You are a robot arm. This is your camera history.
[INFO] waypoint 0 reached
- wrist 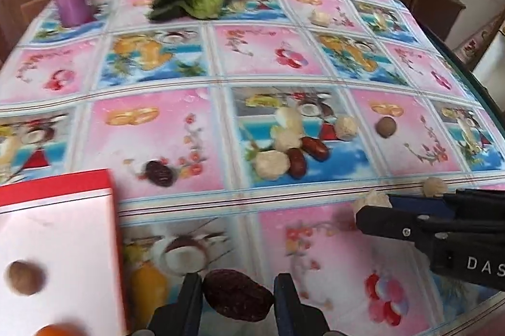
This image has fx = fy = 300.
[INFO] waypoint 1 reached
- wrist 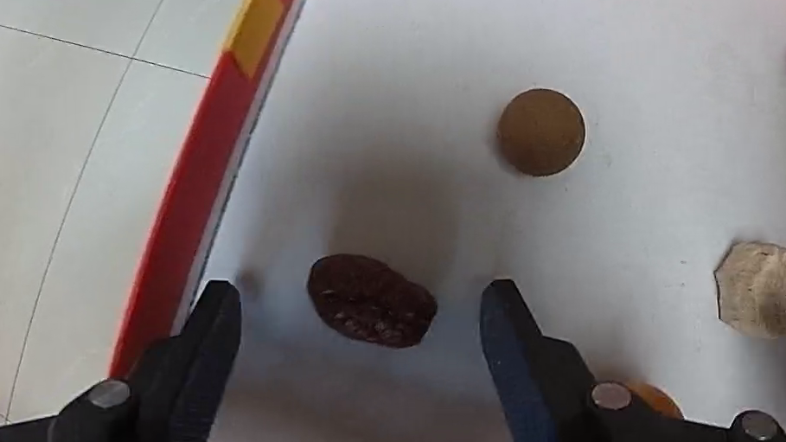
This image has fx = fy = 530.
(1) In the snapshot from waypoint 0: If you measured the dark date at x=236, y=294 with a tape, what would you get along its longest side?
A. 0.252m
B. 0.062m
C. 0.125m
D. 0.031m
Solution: D. 0.031m
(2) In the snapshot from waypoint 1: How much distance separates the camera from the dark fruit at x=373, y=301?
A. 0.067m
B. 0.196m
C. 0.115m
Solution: C. 0.115m
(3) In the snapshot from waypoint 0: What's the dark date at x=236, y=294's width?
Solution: 0.019m
